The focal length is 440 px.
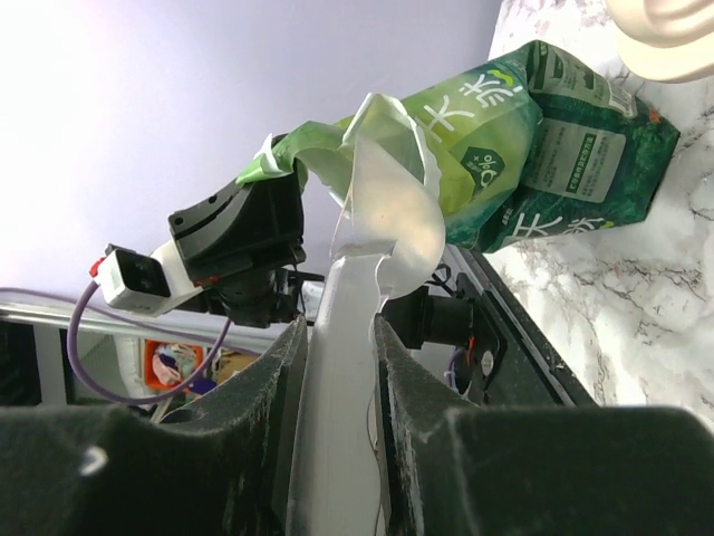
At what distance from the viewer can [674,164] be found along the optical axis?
273 millimetres

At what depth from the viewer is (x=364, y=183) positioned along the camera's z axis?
7.23 inches

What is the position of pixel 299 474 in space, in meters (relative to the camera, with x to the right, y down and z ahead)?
(-0.014, 0.049, 0.104)

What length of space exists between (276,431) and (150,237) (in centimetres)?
82.3

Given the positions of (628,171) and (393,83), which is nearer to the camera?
(628,171)

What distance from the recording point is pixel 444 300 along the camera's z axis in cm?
56.4

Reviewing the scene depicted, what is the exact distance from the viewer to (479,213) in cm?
29.7

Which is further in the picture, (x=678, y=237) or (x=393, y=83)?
(x=393, y=83)

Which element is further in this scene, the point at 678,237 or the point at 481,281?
the point at 481,281

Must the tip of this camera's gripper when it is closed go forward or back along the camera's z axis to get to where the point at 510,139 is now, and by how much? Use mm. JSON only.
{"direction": "forward", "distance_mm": 114}

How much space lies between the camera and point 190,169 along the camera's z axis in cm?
76.6

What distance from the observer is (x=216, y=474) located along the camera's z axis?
53mm

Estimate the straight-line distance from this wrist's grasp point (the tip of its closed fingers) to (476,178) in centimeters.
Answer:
16.1

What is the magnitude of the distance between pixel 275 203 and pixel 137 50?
1.767 feet

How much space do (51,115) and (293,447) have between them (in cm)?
85.0

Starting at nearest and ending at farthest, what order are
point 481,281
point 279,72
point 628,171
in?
point 628,171 < point 481,281 < point 279,72

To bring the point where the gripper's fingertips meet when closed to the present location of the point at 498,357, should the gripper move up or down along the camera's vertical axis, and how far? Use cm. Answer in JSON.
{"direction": "down", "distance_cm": 7.7}

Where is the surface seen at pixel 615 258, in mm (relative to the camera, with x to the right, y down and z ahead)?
(187, -9, 318)

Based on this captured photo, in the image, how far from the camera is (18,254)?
82.2cm

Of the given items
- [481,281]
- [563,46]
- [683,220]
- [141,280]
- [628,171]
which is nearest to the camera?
[683,220]

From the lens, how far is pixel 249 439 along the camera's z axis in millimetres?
66

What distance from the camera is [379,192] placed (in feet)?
0.601

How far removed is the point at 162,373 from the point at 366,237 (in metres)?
2.624

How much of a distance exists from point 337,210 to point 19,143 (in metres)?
0.556

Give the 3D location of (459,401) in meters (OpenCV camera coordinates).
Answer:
(0.018, 0.024, 0.082)

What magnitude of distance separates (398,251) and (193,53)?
2.229 ft

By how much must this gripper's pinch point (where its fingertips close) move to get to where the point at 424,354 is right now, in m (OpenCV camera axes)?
(0.119, 0.127, 0.617)
